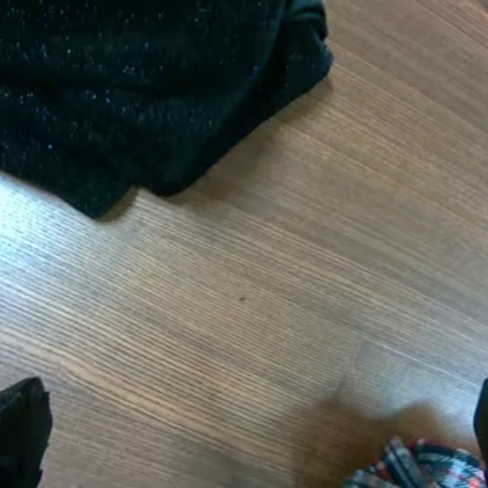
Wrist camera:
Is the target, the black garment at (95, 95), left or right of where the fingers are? Left for the black garment at (95, 95).
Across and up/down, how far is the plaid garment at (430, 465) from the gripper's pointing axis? You'd move 108 millimetres right and 182 millimetres down.
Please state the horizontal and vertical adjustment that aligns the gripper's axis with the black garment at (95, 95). It's 81 millimetres left and 45 millimetres up.
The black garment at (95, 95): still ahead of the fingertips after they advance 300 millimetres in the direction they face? no
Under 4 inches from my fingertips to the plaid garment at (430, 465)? no
